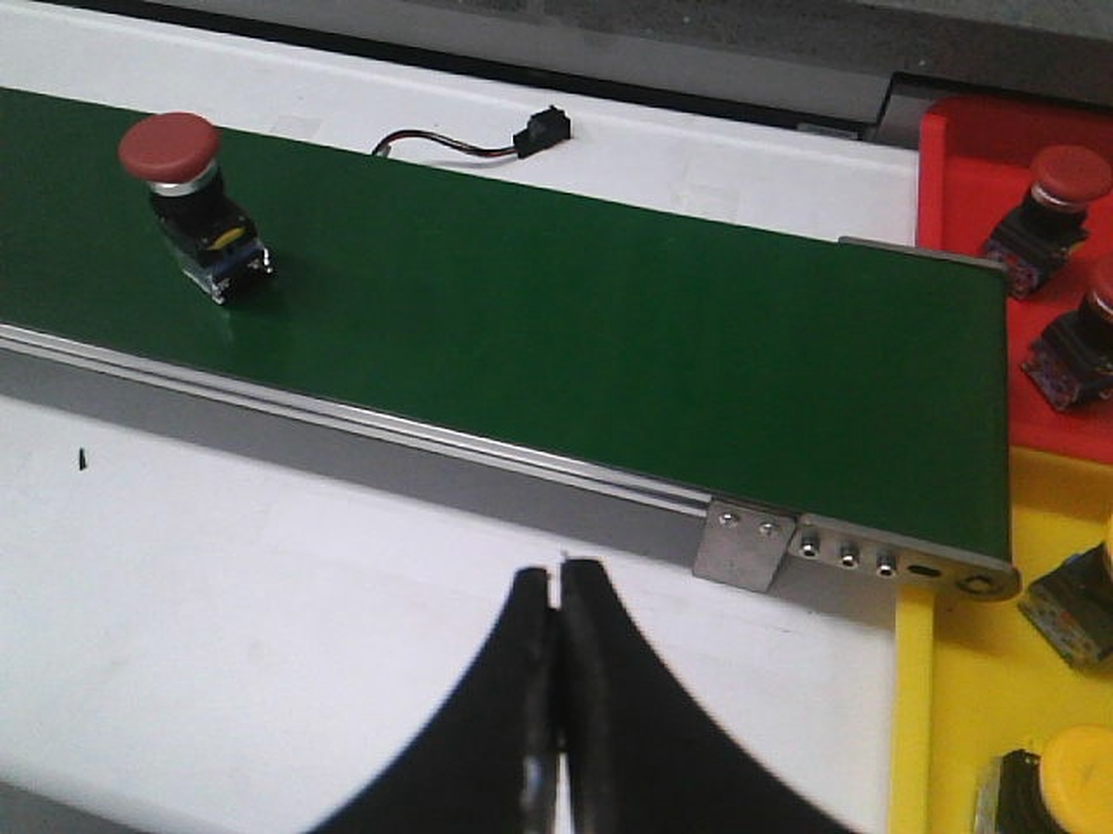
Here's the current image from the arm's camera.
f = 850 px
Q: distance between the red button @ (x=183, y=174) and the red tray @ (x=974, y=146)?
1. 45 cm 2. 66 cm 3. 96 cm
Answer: 1
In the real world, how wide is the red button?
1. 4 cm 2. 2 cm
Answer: 1
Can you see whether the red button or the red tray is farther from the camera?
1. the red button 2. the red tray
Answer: 2
